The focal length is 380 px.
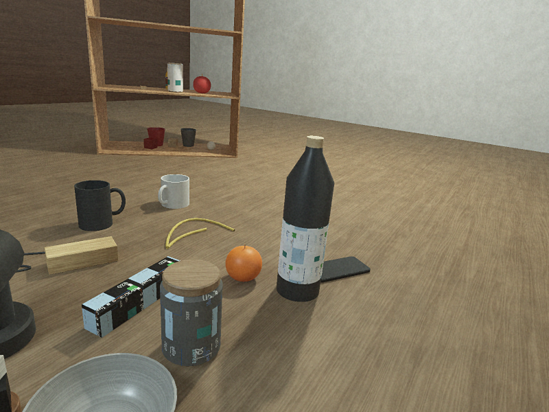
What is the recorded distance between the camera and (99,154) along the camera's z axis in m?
1.648

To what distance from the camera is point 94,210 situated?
0.932 m

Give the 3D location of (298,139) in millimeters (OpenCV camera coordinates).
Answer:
(150, -423, 2398)

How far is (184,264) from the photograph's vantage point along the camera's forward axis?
1.858ft

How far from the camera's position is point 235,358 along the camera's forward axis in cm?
58.1

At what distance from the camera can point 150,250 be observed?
876 millimetres

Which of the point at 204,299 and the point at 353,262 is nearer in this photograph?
the point at 204,299

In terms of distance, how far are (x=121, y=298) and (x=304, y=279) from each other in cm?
32.2

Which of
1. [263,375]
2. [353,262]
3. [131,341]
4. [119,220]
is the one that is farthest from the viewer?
[119,220]

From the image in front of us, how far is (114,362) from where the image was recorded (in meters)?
0.503

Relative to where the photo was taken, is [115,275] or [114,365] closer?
[114,365]

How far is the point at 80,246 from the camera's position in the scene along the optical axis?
79.1 cm

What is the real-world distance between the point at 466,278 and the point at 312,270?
0.406 m

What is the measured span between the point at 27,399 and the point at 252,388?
287mm

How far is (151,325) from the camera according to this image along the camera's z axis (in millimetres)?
636

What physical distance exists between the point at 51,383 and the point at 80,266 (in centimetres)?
36.1

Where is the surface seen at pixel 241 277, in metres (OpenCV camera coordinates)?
(-0.065, 0.141, 0.755)
